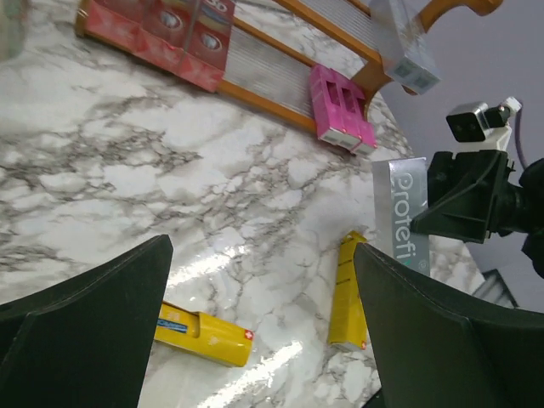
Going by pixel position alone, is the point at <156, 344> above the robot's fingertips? no
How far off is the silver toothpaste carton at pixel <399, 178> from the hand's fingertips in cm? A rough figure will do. 24
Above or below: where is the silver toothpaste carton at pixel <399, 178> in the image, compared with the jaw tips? above
